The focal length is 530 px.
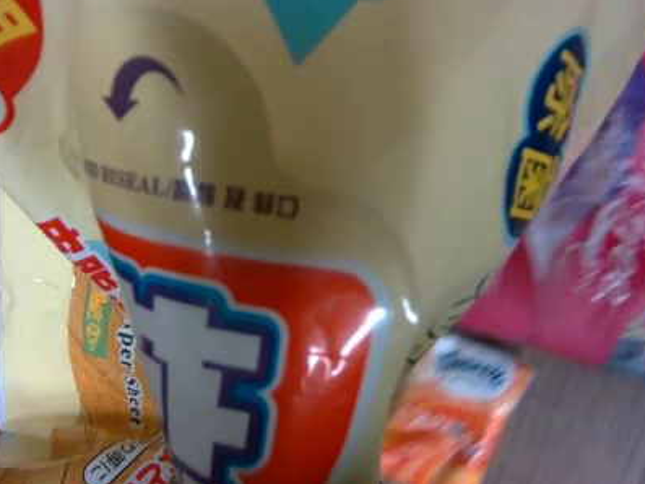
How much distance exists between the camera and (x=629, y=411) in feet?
0.85

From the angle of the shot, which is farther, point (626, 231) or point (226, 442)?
point (626, 231)

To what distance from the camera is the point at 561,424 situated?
0.26 m

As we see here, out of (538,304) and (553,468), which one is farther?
(553,468)

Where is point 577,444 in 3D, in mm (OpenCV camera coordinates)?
(121, 97, 263)

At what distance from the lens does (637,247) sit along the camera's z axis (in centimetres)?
20.9

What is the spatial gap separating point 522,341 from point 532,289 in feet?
0.09

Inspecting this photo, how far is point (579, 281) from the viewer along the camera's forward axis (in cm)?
21.3

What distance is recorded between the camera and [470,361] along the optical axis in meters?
0.23

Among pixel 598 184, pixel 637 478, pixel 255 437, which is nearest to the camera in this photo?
pixel 255 437

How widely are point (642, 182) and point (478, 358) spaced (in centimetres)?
9.3

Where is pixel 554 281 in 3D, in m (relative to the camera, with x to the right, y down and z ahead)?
(0.090, 0.015, 0.214)

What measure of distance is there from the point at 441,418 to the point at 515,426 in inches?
2.07

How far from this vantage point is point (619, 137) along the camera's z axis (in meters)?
0.20

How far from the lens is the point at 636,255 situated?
209 millimetres

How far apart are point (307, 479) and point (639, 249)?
19.4cm

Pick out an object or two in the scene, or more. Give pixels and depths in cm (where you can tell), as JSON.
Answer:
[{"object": "small orange packet", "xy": [450, 419], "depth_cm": 23.6}, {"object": "yellow pouch", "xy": [247, 192]}]

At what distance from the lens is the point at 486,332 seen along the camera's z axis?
0.23m
